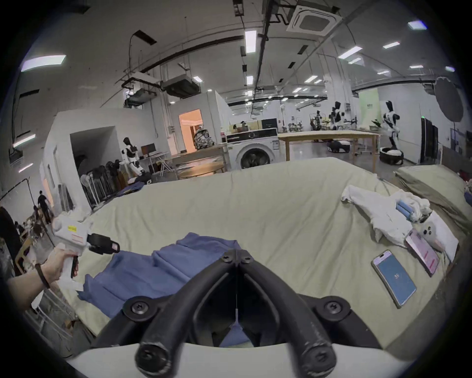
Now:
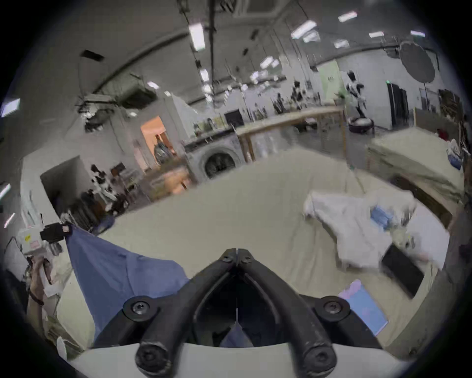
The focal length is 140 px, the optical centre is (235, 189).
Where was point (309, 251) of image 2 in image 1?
[347, 226]
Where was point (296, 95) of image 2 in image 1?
[335, 115]
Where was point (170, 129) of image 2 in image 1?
[207, 124]
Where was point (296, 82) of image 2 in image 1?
[336, 102]
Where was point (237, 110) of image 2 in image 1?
[275, 119]
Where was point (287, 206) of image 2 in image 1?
[326, 194]
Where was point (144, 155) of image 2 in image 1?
[177, 143]
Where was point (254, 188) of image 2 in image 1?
[295, 179]
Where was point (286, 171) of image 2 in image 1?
[323, 171]
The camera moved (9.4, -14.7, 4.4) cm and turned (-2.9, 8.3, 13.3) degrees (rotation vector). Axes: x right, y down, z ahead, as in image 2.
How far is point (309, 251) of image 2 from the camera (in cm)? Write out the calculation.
Same point in image 1: (347, 226)
Lens distortion: too large to triangulate
Depth by eye ≈ 31.9 cm
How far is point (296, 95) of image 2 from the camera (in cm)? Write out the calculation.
Same point in image 1: (335, 115)
Lens distortion: too large to triangulate
Depth by eye ≈ 325.5 cm
